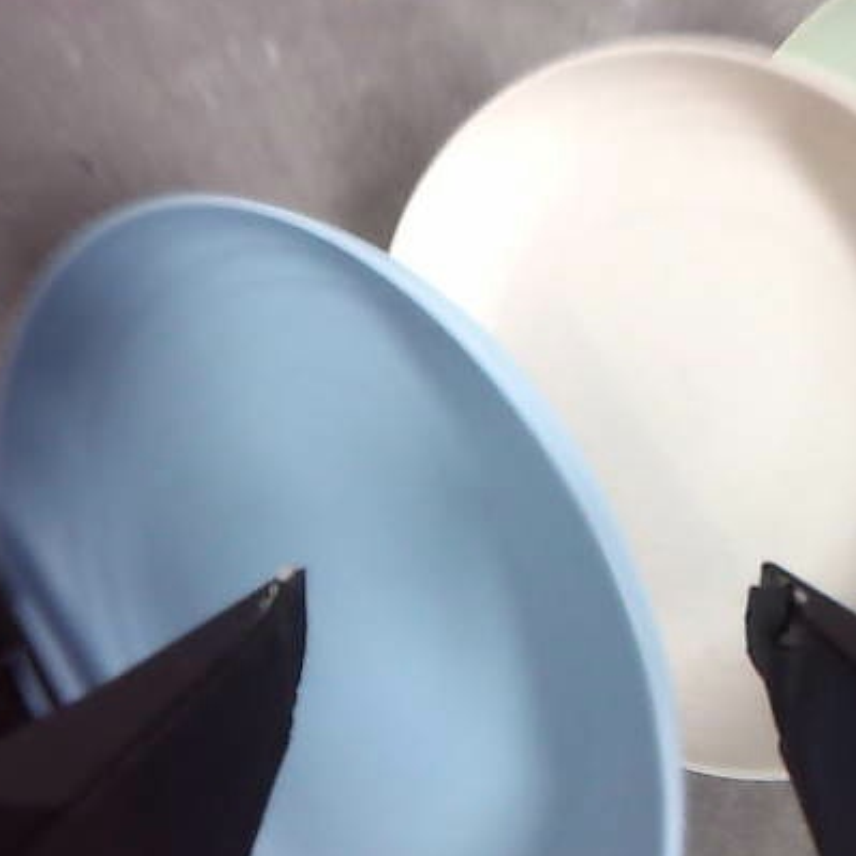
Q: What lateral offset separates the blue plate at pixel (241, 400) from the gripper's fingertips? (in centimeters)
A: Left: 6.9 cm.
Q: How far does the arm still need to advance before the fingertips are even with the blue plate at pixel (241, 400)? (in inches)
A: 4.1 in.
